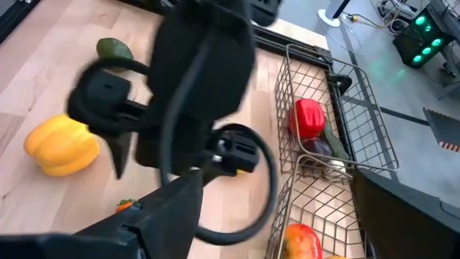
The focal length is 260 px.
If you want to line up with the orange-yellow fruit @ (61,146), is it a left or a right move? left
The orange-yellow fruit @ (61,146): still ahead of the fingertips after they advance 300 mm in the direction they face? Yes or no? No
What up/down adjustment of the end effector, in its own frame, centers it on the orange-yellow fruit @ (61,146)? 66 mm down
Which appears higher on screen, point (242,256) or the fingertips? The fingertips
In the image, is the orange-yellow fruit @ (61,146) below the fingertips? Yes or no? No
